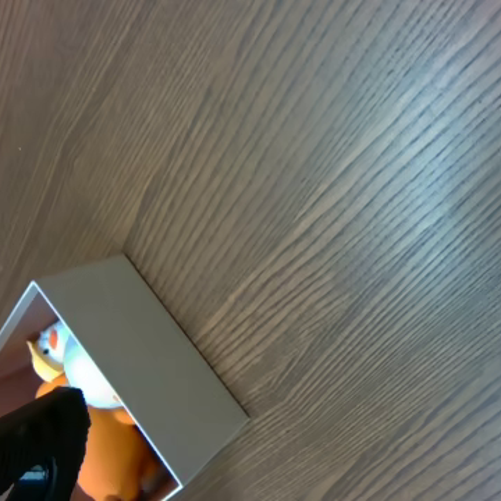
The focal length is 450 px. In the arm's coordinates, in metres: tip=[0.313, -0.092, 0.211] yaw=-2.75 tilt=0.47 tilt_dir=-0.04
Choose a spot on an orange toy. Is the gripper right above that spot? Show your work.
Orange toy: pixel (121, 472)
Spot straight below the gripper: (442, 230)
Offset right in the image ≈ -0.255 m
Offset up in the image ≈ -0.239 m
Image right, in the arm's axes = (cos(yaw), sin(yaw)) = (cos(-2.75), sin(-2.75)) = (-0.924, -0.382)
Image up, in the arm's axes = (-sin(yaw), cos(yaw)) = (0.382, -0.924)
Move = offset right · image right + offset up · image up = -0.255 · (-0.924, -0.382) + (-0.239) · (0.382, -0.924) = (0.144, 0.318) m
New position = tip + move = (0.313, -0.092) + (0.144, 0.318) = (0.457, 0.226) m
Length of the move = √(0.144² + 0.318²) = 0.349 m
Lined up (within 0.02 m)? 0.349 ≥ 0.02, so no
